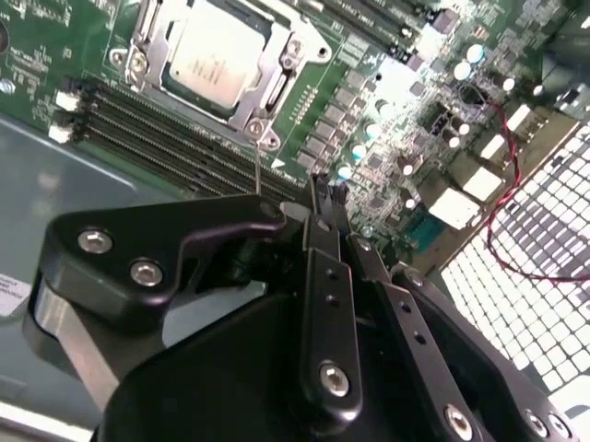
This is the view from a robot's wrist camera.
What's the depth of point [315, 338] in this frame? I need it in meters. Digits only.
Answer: 0.071
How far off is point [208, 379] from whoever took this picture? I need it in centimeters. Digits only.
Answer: 6.2
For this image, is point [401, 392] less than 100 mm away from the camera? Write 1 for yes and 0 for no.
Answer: 1
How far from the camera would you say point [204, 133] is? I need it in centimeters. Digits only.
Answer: 21.3
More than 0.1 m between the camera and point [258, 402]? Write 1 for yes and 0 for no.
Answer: 0
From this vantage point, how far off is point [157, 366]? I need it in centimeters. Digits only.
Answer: 6.0
